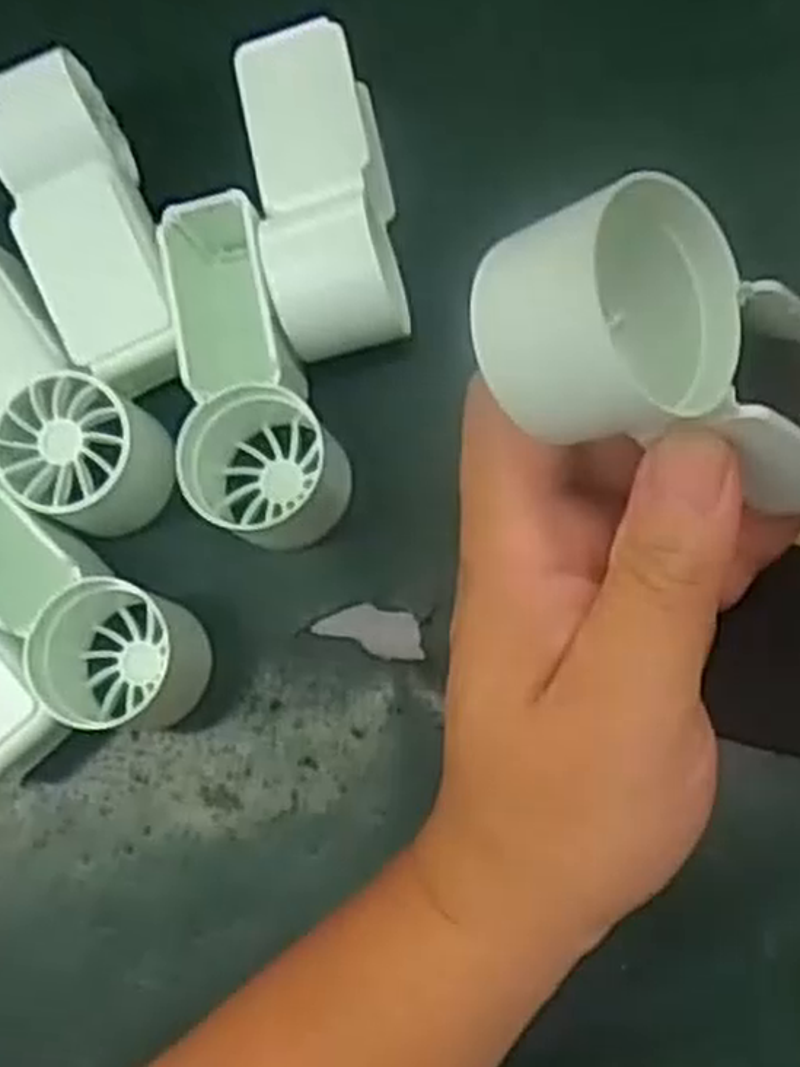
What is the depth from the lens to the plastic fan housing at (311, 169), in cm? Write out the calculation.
Edges: (296, 26), (346, 354)
Actual size across the line of sight ≈ 9.3 cm
Size in the image = √((346 - 296)² + (354 - 26)²) = 332 px
Focal length ≈ 1140 px
Distance = focal length · actual size / size in the image = 1140 · 9.3 / 332 = 31.9 cm
